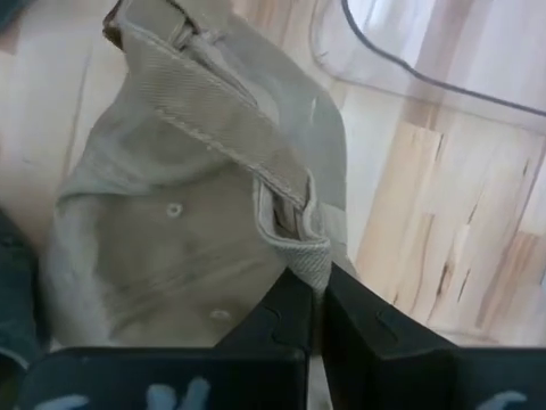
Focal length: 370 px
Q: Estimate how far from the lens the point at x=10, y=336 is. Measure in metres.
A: In camera coordinates, the point at x=10, y=336 has a depth of 0.197 metres.
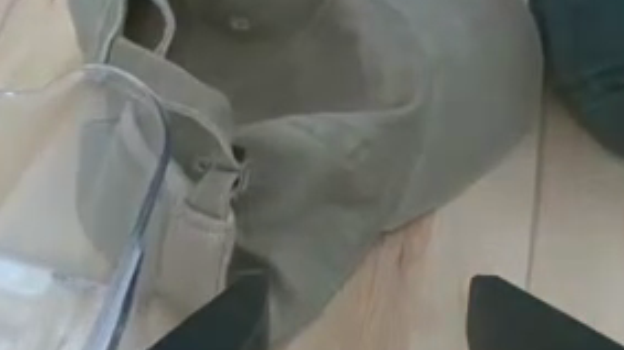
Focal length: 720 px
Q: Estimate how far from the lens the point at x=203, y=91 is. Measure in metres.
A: In camera coordinates, the point at x=203, y=91 has a depth of 0.239 metres.
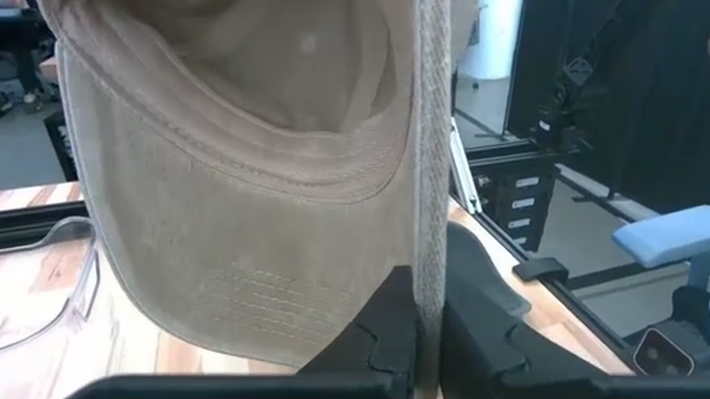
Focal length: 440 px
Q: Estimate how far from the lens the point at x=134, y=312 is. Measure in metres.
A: In camera coordinates, the point at x=134, y=312 has a depth of 0.472 metres.
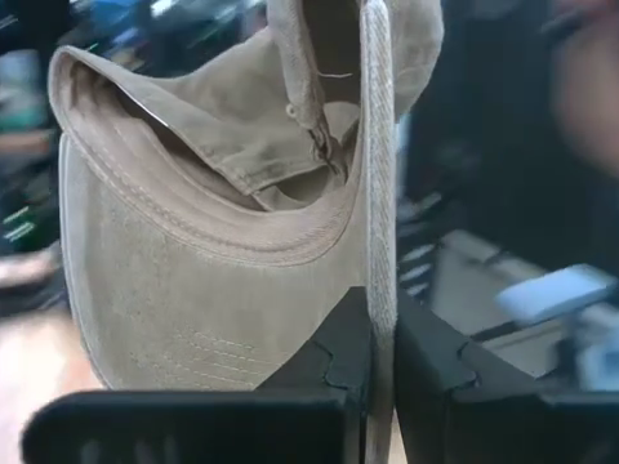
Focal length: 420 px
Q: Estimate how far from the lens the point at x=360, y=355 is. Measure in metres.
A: In camera coordinates, the point at x=360, y=355 has a depth of 0.069 metres.
